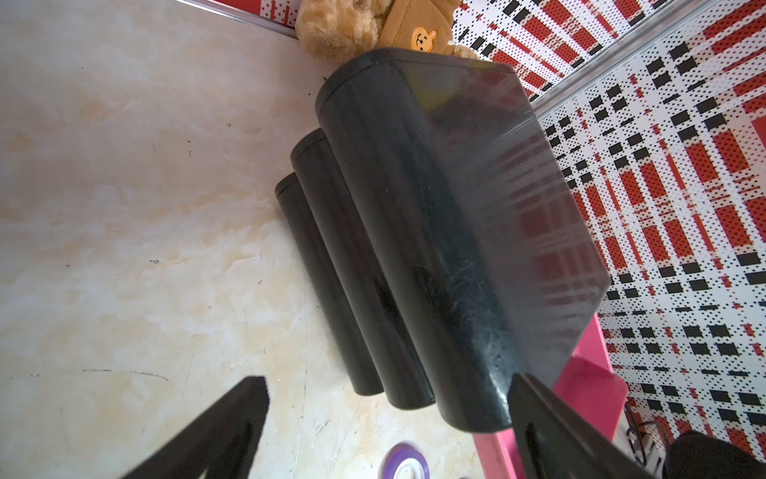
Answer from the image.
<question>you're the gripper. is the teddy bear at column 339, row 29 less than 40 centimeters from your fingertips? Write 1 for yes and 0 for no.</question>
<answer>1</answer>
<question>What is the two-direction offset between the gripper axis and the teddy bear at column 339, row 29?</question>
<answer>4.6 centimeters left / 14.3 centimeters up</answer>
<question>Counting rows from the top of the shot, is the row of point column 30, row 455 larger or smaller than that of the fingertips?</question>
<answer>larger</answer>
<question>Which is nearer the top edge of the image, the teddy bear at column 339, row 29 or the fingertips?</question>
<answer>the teddy bear at column 339, row 29</answer>
